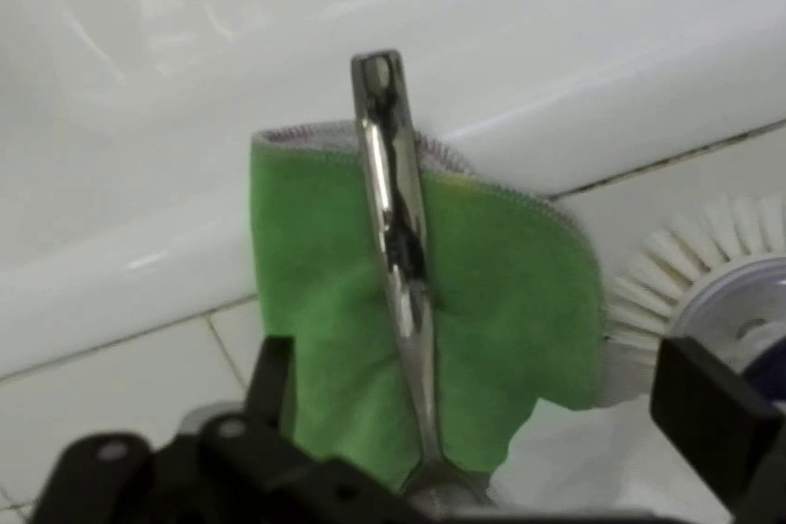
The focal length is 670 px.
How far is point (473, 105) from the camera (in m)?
0.20
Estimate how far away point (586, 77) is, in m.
0.19
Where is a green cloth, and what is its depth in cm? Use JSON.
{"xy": [512, 261], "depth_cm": 20.7}
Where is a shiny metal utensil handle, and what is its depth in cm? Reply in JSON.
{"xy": [377, 68], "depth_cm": 18.4}
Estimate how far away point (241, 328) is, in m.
0.23
